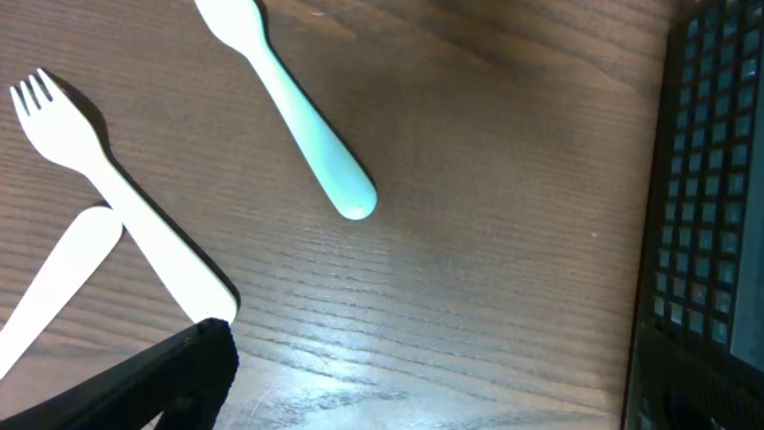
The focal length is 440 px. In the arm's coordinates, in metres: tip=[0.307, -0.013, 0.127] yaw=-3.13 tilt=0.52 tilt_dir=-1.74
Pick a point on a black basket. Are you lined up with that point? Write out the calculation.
Black basket: at (747, 308)
Spot straight below the gripper: (401, 267)
Error right in the image ≈ 0.130 m
Error up in the image ≈ -0.007 m
Image right, in the arm's axes = (cos(yaw), sin(yaw)) = (cos(-3.13), sin(-3.13)) = (-1.000, -0.012)
Image up, in the arm's axes = (-sin(yaw), cos(yaw)) = (0.012, -1.000)
Move = error right · image right + error up · image up = 0.130 · (-1.000, -0.012) + (-0.007) · (0.012, -1.000) = (-0.130, 0.005) m
Target = tip + move = (0.307, -0.013) + (-0.130, 0.005) = (0.177, -0.008) m
Distance to move = √((-0.130)² + 0.005²) = 0.130 m
Lined up (within 0.02 m)? 0.130 ≥ 0.02, so no
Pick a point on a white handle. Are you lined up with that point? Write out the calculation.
White handle: at (94, 233)
Spot straight below the gripper: (401, 267)
Error right in the image ≈ -0.155 m
Error up in the image ≈ 0.016 m
Image right, in the arm's axes = (cos(yaw), sin(yaw)) = (cos(-3.13), sin(-3.13)) = (-1.000, -0.012)
Image up, in the arm's axes = (-sin(yaw), cos(yaw)) = (0.012, -1.000)
Move = error right · image right + error up · image up = -0.155 · (-1.000, -0.012) + 0.016 · (0.012, -1.000) = (0.155, -0.014) m
Target = tip + move = (0.307, -0.013) + (0.155, -0.014) = (0.462, -0.027) m
Distance to move = √(0.155² + (-0.014)²) = 0.156 m
Lined up (within 0.02 m)? 0.156 ≥ 0.02, so no
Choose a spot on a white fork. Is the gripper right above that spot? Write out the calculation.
White fork: at (228, 7)
Spot straight below the gripper: (401, 267)
Error right in the image ≈ -0.091 m
Error up in the image ≈ 0.131 m
Image right, in the arm's axes = (cos(yaw), sin(yaw)) = (cos(-3.13), sin(-3.13)) = (-1.000, -0.012)
Image up, in the arm's axes = (-sin(yaw), cos(yaw)) = (0.012, -1.000)
Move = error right · image right + error up · image up = -0.091 · (-1.000, -0.012) + 0.131 · (0.012, -1.000) = (0.093, -0.130) m
Target = tip + move = (0.307, -0.013) + (0.093, -0.130) = (0.400, -0.143) m
Distance to move = √(0.093² + (-0.130)²) = 0.160 m
Lined up (within 0.02 m)? 0.160 ≥ 0.02, so no
